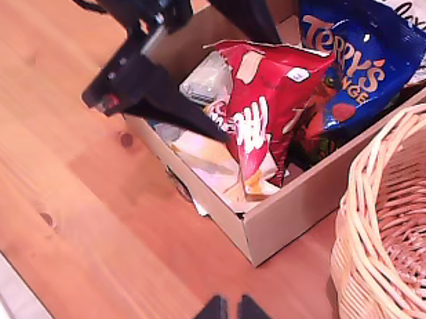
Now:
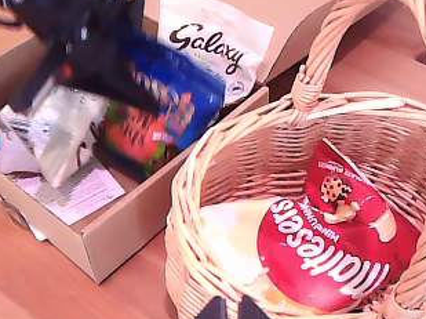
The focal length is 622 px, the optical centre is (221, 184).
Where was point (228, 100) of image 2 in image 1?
[412, 79]
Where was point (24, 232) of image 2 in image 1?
[188, 205]
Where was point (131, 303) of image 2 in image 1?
[290, 291]
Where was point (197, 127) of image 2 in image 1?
[377, 111]
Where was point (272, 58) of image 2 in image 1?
out of view
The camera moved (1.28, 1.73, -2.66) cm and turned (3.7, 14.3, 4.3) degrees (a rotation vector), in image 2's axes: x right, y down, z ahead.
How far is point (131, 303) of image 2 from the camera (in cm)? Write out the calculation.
Match in image 1: (290, 291)
Lens distortion: small
Without the rotation = (290, 291) rotated by (-3.7, -14.3, -4.3) degrees = (143, 334)
Parallax in y = 334 − 303 = 31 px
Pixels from centre = 334 − 184 = 150 px
Depth = (focal length × move down − pixels from centre × move ahead) / parallax = (622 × 1.73 − 150 × (-2.66)) / 31 = (1076.06 − (-399)) / 31 = 1475.06 / 31 = 47.6 cm
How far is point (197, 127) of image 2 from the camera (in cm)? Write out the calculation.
Match in image 1: (377, 111)
Lens distortion: small
Without the rotation = (377, 111) rotated by (-3.7, -14.3, -4.3) degrees = (214, 148)
Parallax in y = 148 − 127 = 21 px
Pixels from centre = 148 − 184 = -36 px
Depth = (focal length × move down − pixels from centre × move ahead) / parallax = (622 × 1.73 − (-36) × (-2.66)) / 21 = (1076.06 − 95.76) / 21 = 980.3 / 21 = 46.7 cm
